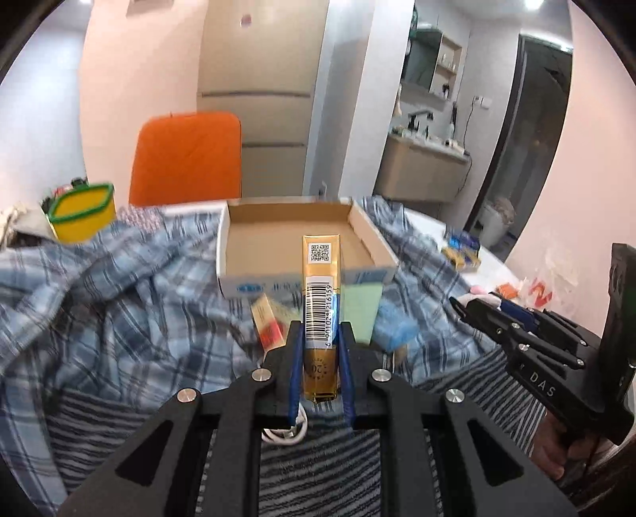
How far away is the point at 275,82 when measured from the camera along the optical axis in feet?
2.632

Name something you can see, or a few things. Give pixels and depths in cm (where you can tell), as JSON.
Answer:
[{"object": "gold pack", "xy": [320, 294], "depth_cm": 10.9}, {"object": "open box", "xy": [296, 275]}]

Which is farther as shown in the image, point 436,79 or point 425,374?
point 436,79

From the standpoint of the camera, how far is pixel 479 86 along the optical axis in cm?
126.4

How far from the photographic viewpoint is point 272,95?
83.7cm

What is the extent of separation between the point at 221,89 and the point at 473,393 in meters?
1.148

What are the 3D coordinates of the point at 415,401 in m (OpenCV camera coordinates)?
(0.030, 0.041, 0.061)

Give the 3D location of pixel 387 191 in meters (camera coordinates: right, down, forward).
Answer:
(0.458, -0.477, 1.484)

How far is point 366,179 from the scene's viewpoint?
4.466 ft

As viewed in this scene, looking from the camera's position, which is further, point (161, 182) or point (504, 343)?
point (161, 182)

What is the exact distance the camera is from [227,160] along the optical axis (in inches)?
22.74

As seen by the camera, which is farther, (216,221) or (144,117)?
(144,117)

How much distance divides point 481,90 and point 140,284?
2379 mm

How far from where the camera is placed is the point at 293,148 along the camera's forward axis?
1.036 m

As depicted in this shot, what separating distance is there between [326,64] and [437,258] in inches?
60.02

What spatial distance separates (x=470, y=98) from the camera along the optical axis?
4.556 ft

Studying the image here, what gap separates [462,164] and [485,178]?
26.9cm

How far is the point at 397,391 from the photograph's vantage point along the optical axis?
2.59 inches
